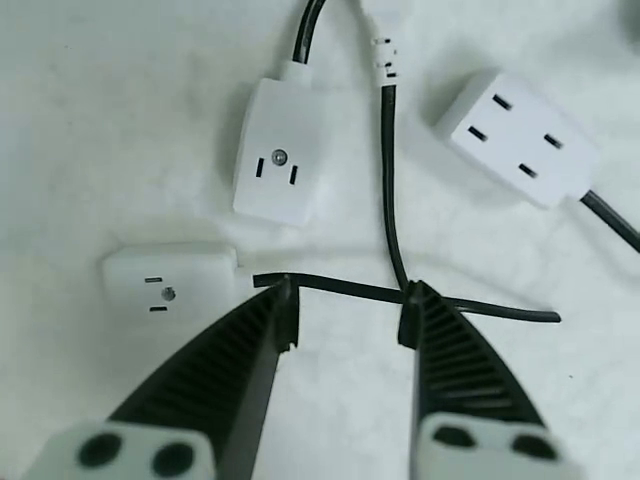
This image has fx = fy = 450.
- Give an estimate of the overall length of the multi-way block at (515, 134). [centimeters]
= 5.7
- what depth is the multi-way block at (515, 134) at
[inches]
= 6.0
